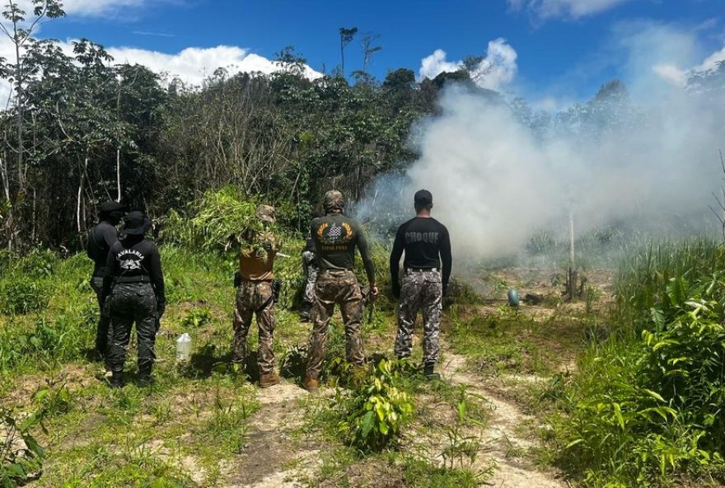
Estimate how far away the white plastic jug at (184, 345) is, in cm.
556.2
